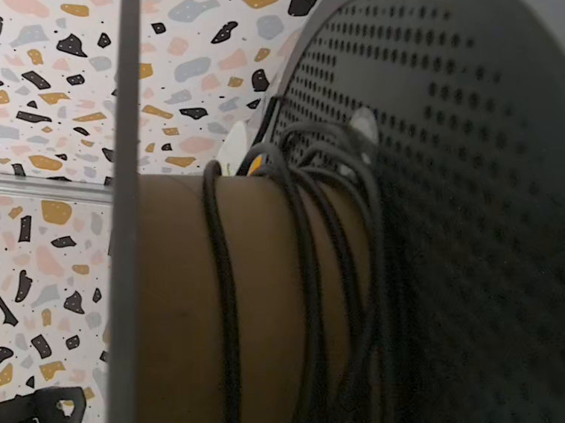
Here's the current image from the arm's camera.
Pixel [147, 73] appears at a camera distance of 67.4 cm.
Pixel [153, 8] lies at roughly 57.0 cm from the camera.
Pixel [97, 16] is at a depth of 57.0 cm.
The estimated distance from pixel [153, 8] to pixel [286, 228] is 51.1 cm.
Relative to the camera, pixel [345, 366] sits at a depth of 13.1 cm.
From where the picture was taken, pixel [16, 247] is about 88.9 cm away.
